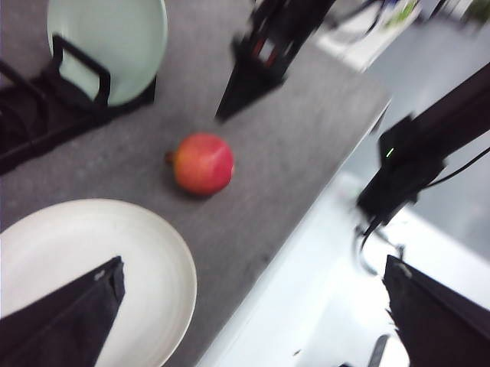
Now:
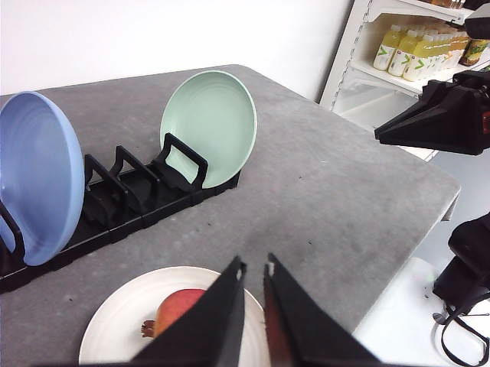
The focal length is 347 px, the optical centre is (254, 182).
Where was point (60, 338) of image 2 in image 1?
out of view
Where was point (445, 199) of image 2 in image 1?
[376, 111]
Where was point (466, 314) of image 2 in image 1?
[386, 224]
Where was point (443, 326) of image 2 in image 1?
[364, 238]
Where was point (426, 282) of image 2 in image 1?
[351, 196]
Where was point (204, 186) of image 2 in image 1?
[109, 103]
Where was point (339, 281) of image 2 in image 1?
[266, 202]
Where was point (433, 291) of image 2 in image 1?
[357, 204]
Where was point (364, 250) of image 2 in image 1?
[293, 168]
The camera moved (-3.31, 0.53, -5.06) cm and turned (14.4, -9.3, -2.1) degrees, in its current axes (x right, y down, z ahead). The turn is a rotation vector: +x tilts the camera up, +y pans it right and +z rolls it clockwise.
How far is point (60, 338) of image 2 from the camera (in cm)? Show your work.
Match in image 1: out of view, so can't triangulate
Depth by eye ≈ 37.0 cm
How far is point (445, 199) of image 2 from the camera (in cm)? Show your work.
Match in image 1: (376, 111)
Lens distortion: small
Corrected for the turn = (376, 111) rotated by (-14.4, 9.3, 2.1) degrees = (442, 203)
Disparity in y = 203 - 199 = 4 px, too small to triangulate
Depth by eye ≈ 78.2 cm
